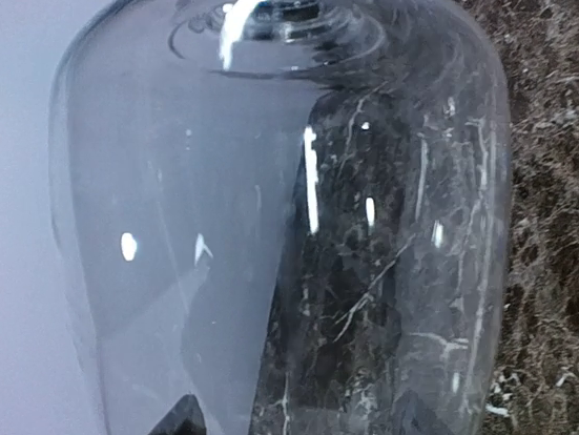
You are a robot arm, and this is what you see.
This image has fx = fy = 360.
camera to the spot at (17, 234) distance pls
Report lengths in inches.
16.1

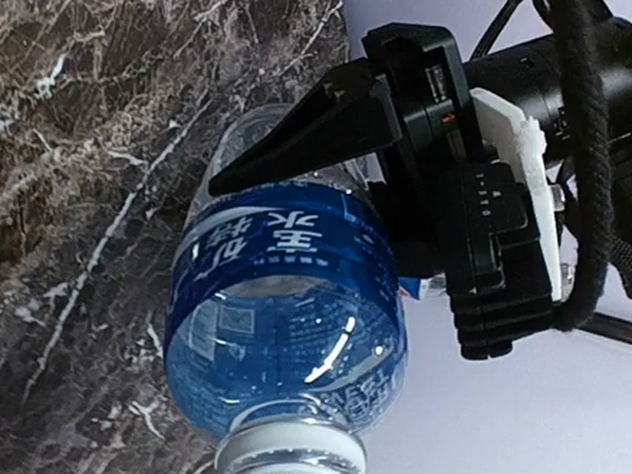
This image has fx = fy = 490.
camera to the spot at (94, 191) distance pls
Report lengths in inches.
12.3

